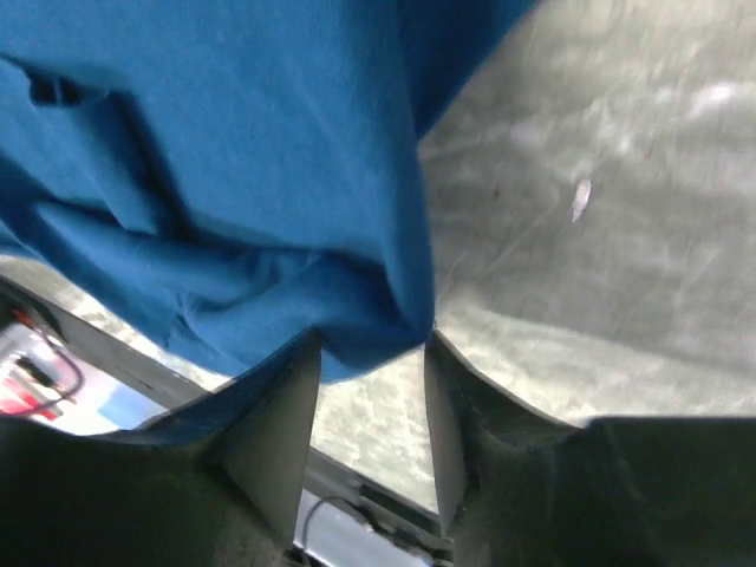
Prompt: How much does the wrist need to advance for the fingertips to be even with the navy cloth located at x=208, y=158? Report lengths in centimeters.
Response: around 5.5 centimeters

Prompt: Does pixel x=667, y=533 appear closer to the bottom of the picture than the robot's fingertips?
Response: yes

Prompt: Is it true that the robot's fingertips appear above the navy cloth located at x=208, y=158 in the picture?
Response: no

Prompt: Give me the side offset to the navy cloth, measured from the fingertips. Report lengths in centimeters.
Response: left 5.8 centimeters

